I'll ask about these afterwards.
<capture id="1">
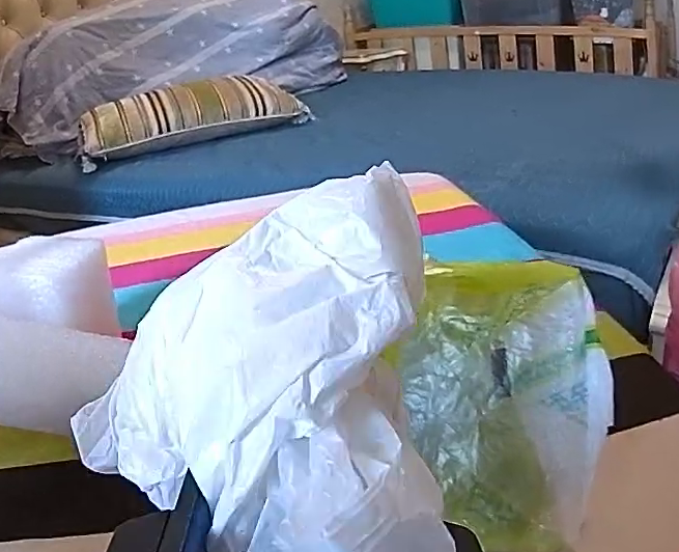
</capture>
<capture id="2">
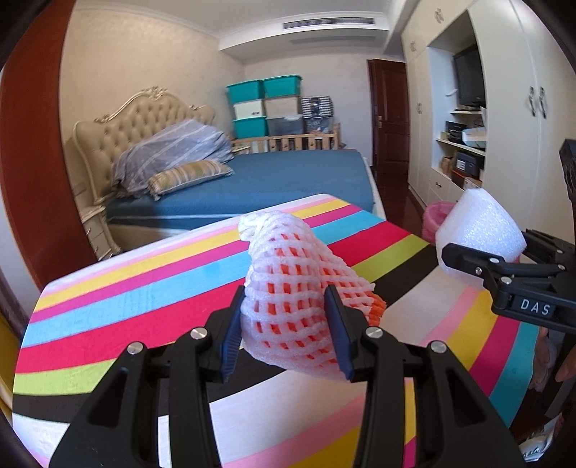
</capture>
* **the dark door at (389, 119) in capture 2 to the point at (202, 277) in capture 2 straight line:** 391 centimeters.
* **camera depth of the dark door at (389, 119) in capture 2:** 309 centimeters.
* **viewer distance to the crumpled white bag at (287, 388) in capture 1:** 9 centimeters.
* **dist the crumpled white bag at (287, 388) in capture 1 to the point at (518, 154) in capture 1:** 107 centimeters.
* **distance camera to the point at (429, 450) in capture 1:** 18 centimeters.
